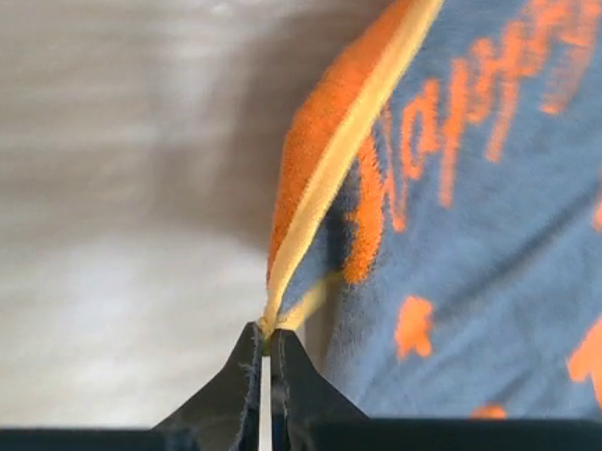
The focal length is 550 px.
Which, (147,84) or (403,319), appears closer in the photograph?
(147,84)

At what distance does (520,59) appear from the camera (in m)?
0.214

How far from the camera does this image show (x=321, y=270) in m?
0.211

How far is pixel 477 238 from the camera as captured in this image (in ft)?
0.785

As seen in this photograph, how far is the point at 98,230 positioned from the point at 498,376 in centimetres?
20.8

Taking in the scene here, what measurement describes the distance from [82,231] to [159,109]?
0.044 metres

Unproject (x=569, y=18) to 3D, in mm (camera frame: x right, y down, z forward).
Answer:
(102, -78, 217)

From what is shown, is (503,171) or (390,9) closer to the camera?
(390,9)

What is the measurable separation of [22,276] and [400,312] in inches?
5.80

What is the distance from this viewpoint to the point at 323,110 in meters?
0.159

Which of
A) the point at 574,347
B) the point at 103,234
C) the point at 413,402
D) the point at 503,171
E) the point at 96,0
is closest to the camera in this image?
the point at 96,0

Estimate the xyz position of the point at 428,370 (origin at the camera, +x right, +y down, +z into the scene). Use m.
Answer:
(0.059, 0.068, 0.251)

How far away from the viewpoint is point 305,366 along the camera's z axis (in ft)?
0.354

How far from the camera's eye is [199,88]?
16.8 centimetres

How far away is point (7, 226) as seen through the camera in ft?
0.514

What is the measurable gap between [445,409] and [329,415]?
20.2 centimetres

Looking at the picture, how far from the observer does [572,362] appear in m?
0.300

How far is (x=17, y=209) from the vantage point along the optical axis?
156mm

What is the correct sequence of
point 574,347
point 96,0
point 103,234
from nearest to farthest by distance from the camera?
point 96,0 < point 103,234 < point 574,347

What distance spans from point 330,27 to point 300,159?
5.1 centimetres

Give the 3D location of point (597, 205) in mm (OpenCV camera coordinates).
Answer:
(141, -9, 265)

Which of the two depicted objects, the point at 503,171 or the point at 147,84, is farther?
the point at 503,171

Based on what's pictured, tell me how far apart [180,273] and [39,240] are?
0.046 metres
